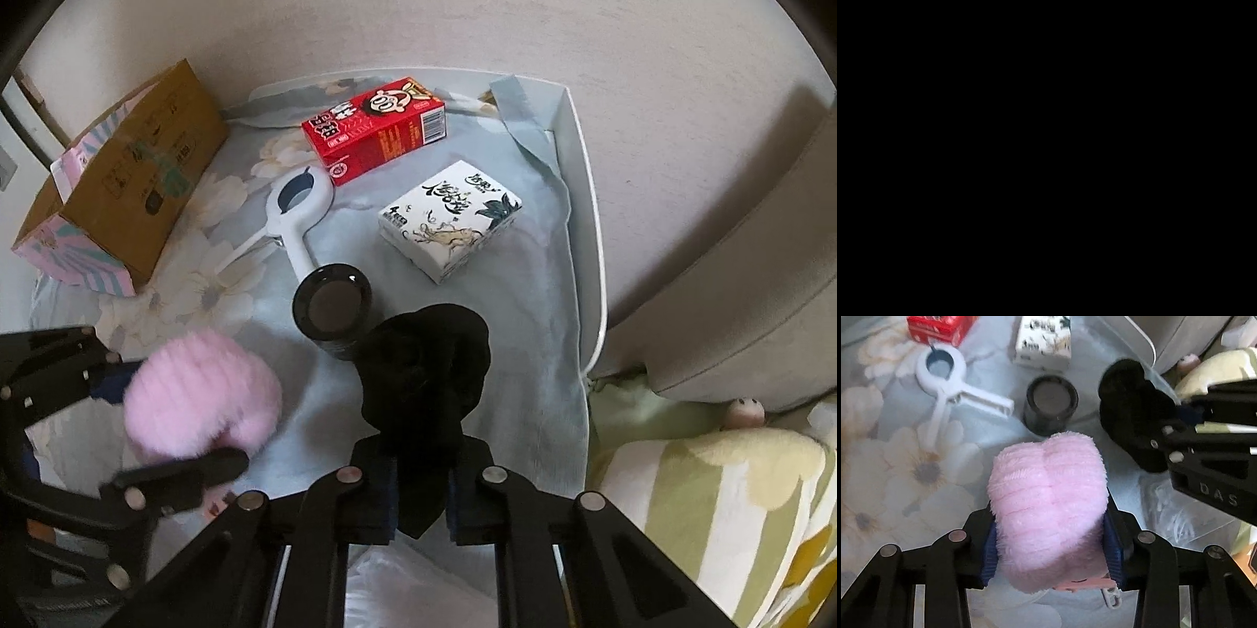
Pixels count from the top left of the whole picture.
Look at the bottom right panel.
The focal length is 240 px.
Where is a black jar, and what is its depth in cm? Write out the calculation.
Position in the image: (1051, 405)
Edge pixels: (1026, 401), (1075, 411)
Size in pixels = √((1075 − 1026)² + (411 − 401)²) = 50 px
True size ≈ 3.6 cm
Distance = focal length × true size / size in pixels = 240 × 3.6 / 50 = 17.3 cm
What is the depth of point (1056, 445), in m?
0.114
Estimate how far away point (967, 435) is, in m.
0.175
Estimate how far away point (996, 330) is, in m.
0.222
